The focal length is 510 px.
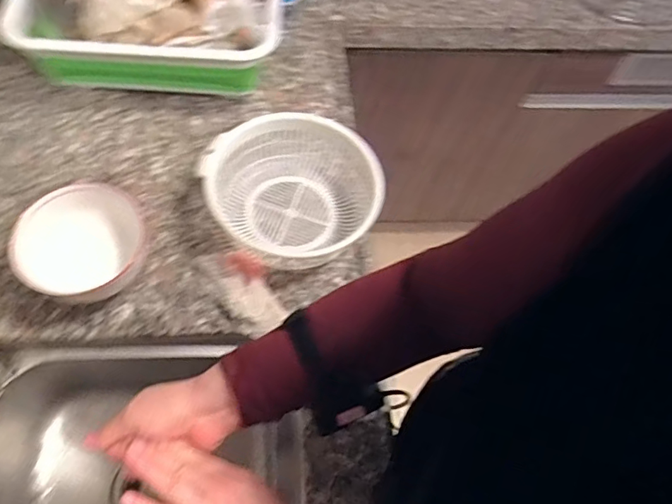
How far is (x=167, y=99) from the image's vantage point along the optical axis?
72.9 cm

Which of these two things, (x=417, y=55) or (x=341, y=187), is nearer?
(x=341, y=187)

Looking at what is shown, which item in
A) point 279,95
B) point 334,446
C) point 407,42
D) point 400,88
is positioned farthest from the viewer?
point 400,88

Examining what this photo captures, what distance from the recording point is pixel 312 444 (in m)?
0.54

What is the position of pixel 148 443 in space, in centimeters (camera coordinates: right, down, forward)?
(-16.1, 16.4, 42.0)

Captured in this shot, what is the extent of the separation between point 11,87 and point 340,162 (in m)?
0.50

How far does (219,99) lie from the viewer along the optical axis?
74.5cm

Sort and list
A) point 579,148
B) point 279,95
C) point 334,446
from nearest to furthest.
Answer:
point 334,446, point 279,95, point 579,148

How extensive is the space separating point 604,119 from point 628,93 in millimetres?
77

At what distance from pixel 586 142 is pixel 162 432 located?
3.934 ft

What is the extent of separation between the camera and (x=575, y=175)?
305mm

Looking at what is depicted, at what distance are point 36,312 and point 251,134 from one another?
33.5cm

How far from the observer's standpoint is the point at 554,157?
129.2 cm

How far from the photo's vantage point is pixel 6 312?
0.56 meters

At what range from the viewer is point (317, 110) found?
0.77 metres

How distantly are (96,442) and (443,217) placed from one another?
126.5 centimetres

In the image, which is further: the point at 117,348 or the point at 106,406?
the point at 106,406

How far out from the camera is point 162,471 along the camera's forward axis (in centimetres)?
40.2

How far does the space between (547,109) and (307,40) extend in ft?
2.02

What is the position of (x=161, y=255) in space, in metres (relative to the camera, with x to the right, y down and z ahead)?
(-0.218, 0.004, 0.614)

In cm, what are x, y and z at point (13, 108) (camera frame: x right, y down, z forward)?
(-47.0, -20.9, 69.8)

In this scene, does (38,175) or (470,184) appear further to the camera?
(470,184)

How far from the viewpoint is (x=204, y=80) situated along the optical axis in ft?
2.32
